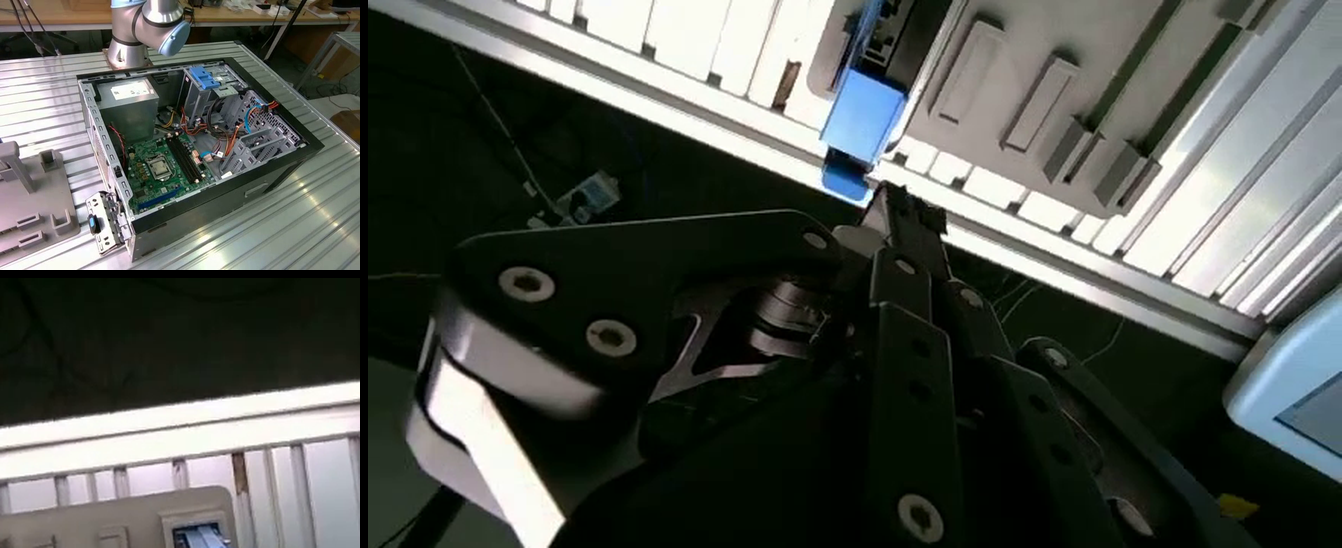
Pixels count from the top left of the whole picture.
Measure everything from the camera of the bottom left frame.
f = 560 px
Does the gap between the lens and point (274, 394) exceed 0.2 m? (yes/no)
Yes
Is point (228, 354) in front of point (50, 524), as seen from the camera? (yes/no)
No
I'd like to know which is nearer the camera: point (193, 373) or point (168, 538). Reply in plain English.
Point (168, 538) is nearer the lens.
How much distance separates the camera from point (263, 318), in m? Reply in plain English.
That's 1.22 m.
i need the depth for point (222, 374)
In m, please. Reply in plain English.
It's 1.21 m away.
